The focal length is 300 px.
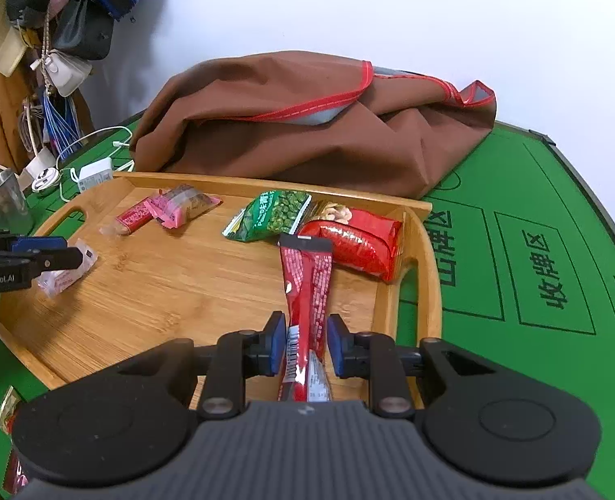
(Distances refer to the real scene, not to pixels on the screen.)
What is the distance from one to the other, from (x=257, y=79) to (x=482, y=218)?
29.6 centimetres

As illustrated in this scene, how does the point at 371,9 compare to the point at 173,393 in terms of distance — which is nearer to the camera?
the point at 173,393

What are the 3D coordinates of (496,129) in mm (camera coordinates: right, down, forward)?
(414, -262, 533)

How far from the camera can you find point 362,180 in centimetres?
27.7

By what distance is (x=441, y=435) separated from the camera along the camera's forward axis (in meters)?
0.04

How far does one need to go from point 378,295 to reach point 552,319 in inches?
6.49

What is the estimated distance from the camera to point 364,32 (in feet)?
1.80

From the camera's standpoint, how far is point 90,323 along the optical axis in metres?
0.19

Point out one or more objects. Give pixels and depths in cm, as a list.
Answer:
- green pea bag (270, 215): 23.5 cm
- wooden tray (425, 246): 19.8 cm
- red bag (351, 242): 20.9 cm
- long red snack stick (306, 279): 17.2 cm

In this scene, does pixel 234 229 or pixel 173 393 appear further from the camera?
pixel 234 229

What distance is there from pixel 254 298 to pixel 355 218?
0.301ft

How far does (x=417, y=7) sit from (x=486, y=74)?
21.6cm

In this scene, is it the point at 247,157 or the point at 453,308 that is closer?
the point at 453,308

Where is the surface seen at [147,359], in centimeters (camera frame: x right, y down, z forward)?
(-4.6, 3.2, 7.4)

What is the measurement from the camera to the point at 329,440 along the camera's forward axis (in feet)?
0.15

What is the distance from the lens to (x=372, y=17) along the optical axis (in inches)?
20.42

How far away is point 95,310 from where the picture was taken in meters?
0.20

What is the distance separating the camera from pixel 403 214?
0.809 ft
